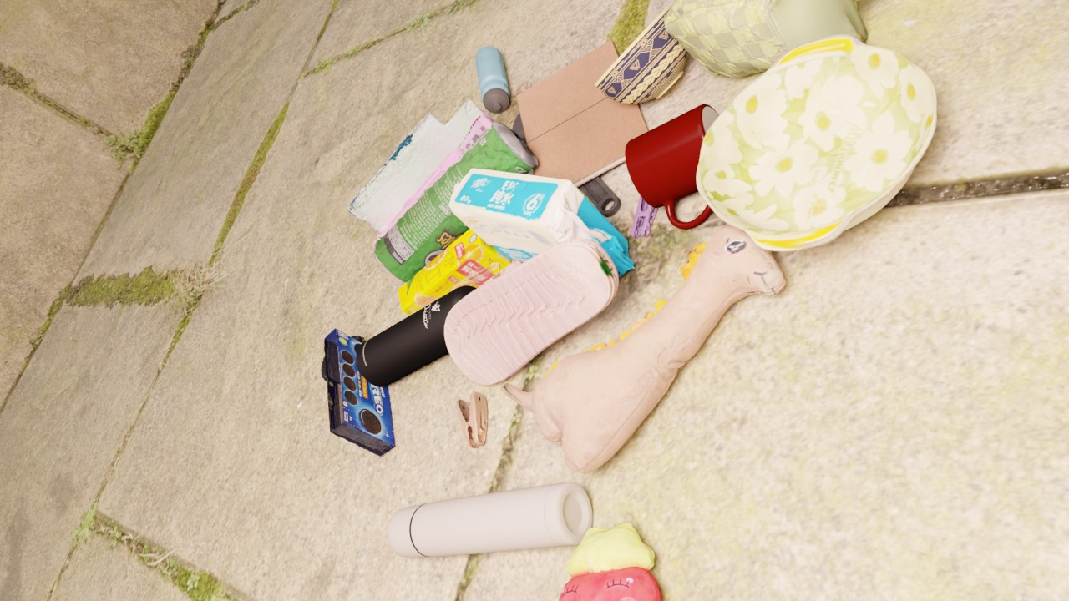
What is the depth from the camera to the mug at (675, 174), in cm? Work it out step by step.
Opposite edges: (689, 110), (689, 229)
Physical size across the line of sight: about 11.5 cm
Apparent size = 229 - 110 = 119 px
Focal length: about 770 px
Depth = focal length * physical size / apparent size = 770 * 11.5 / 119 = 74.4 cm
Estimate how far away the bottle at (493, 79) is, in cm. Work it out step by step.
Opposite edges: (487, 46), (498, 113)
Physical size across the line of sight: about 9.8 cm
Apparent size = sqrt((498 - 487)^2 + (113 - 46)^2) = 68 px
Depth = focal length * physical size / apparent size = 770 * 9.8 / 68 = 111.0 cm
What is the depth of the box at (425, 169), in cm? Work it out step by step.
Opposite edges: (361, 219), (475, 104)
Physical size across the line of sight: about 21.8 cm
Apparent size = sqrt((475 - 361)^2 + (219 - 104)^2) = 162 px
Depth = focal length * physical size / apparent size = 770 * 21.8 / 162 = 103.6 cm
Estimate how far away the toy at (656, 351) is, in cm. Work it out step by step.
Opposite edges: (540, 434), (769, 252)
Physical size across the line of sight: about 26.2 cm
Apparent size = sqrt((769 - 540)^2 + (434 - 252)^2) = 293 px
Depth = focal length * physical size / apparent size = 770 * 26.2 / 293 = 68.9 cm
